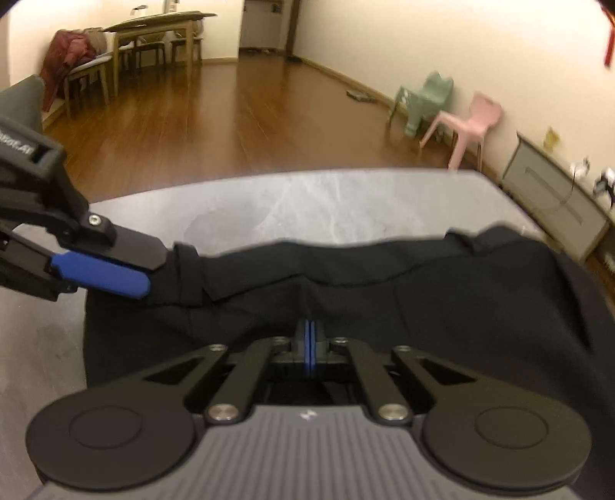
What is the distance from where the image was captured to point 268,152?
1502mm

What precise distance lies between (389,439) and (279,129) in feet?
6.326

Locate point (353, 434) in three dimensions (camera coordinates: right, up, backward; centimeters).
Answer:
(0.9, -3.5, -5.2)

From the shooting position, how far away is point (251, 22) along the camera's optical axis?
3.365 meters

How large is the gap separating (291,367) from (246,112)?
222.1 cm

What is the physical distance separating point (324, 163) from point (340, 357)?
1.495 metres

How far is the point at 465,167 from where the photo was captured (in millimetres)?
1701

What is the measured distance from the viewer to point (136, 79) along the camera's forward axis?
2.708 metres

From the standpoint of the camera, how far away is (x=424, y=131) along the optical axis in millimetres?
2049

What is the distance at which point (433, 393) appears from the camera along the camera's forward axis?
0.061 meters

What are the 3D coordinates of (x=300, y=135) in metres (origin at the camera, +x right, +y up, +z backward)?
(-0.054, 0.827, -1.690)

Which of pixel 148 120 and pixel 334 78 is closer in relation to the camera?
pixel 148 120

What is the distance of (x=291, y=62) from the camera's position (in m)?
3.532

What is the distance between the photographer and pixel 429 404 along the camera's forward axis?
0.199 feet

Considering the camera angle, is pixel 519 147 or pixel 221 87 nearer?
pixel 519 147

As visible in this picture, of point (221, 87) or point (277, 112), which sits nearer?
point (277, 112)

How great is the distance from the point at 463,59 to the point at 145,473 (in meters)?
2.437
